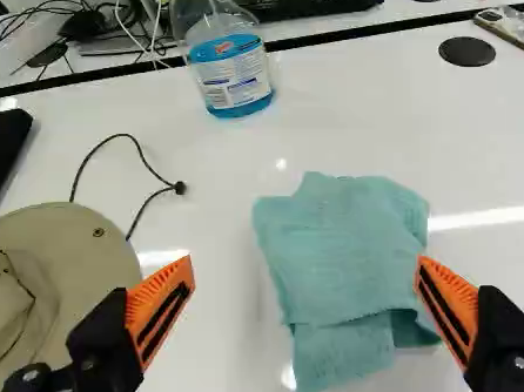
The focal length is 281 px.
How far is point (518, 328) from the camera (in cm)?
10.9
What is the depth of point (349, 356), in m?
0.192
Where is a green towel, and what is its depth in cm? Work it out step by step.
Position in the image: (350, 262)
Edges: (276, 292), (424, 253)
Size in the image = sqrt((424 - 276)^2 + (292 - 253)^2) = 153 px
Actual size: about 13.0 cm
Depth = focal length * actual size / size in the image = 281 * 13.0 / 153 = 23.9 cm
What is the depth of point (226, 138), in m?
0.414
